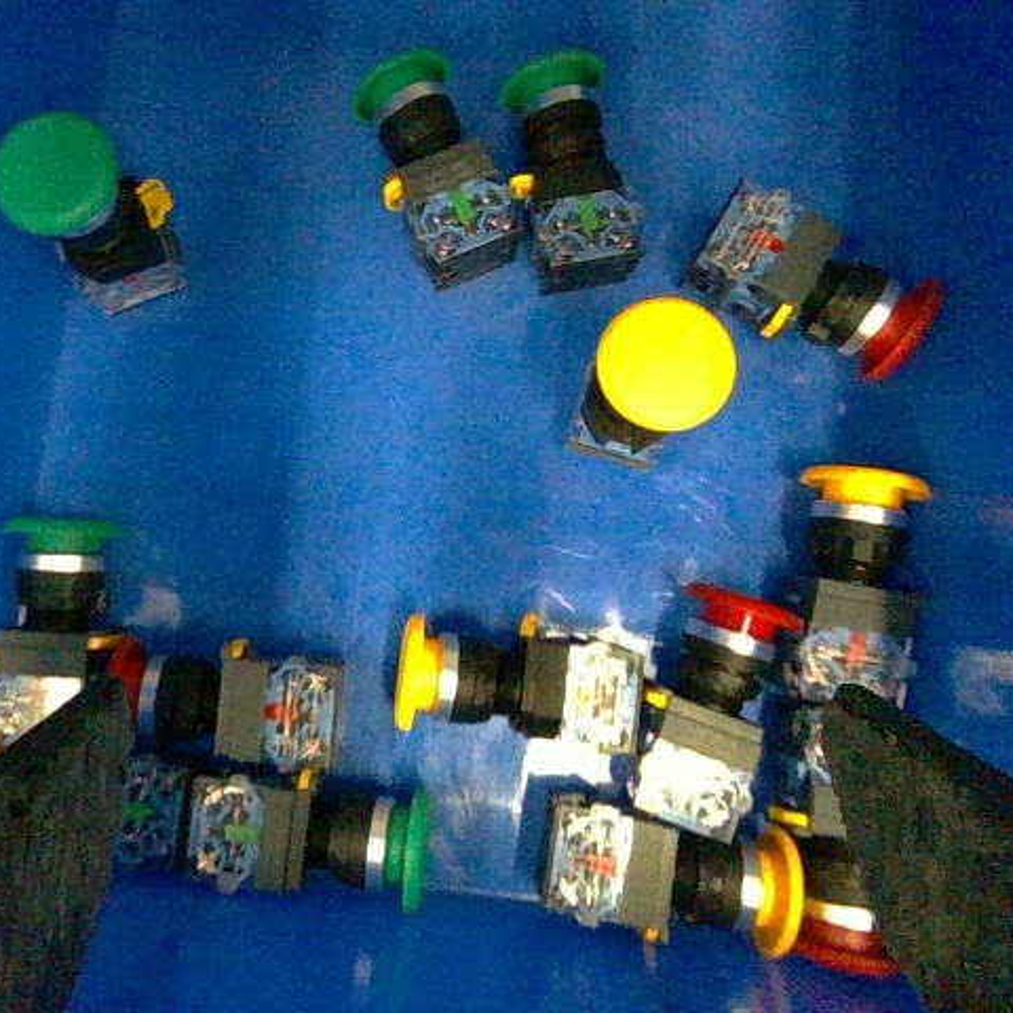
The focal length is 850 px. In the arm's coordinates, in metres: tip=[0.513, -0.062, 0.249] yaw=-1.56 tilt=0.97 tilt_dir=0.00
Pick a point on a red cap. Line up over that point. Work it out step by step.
Red cap: pixel (904, 326)
Spot straight below the gripper: (390, 832)
Offset right in the image ≈ 0.158 m
Offset up in the image ≈ 0.149 m
Image right, in the arm's axes = (cos(yaw), sin(yaw)) = (cos(-1.56), sin(-1.56)) = (0.011, -1.000)
Image up, in the arm's axes = (-sin(yaw), cos(yaw)) = (1.000, 0.011)
Move = offset right * image right + offset up * image up = 0.158 * (0.011, -1.000) + 0.149 * (1.000, 0.011) = (0.151, -0.156) m
Goal = tip + move = (0.513, -0.062) + (0.151, -0.156) = (0.664, -0.218) m
Length of the move = sqrt(0.151^2 + (-0.156)^2) = 0.217 m
Lined up already (within 0.02 m)? 0.217 >= 0.02, so no
